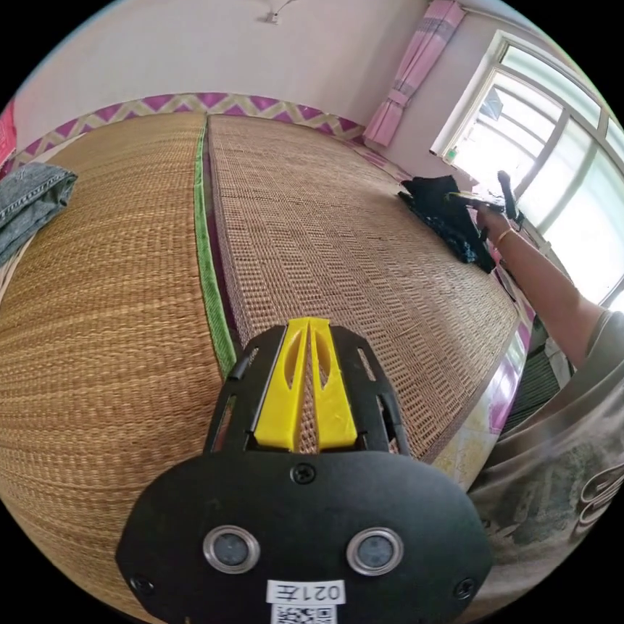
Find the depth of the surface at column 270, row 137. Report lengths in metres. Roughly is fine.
approx. 0.96 meters
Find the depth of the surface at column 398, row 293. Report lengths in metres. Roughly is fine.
approx. 0.42 meters
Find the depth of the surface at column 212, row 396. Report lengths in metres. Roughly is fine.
approx. 0.19 meters
